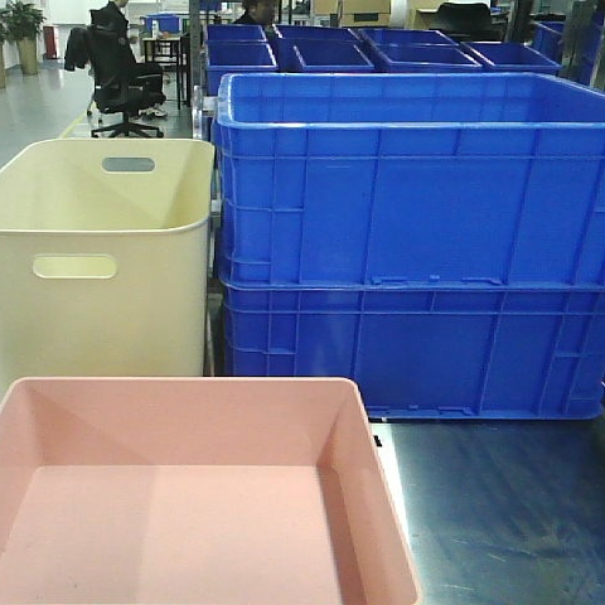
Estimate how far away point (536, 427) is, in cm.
67.7
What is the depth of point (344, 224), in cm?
59.1
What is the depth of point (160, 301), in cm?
60.2
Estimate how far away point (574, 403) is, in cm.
67.9
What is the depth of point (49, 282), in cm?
58.9
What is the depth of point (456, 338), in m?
0.654
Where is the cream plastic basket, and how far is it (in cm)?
(77, 262), 94.8 cm
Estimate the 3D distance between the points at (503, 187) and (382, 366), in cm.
21.5
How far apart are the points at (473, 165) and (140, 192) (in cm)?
49.4
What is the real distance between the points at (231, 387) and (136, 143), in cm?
45.0
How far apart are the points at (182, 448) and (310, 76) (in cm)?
50.9
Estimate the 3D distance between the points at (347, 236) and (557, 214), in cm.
19.9
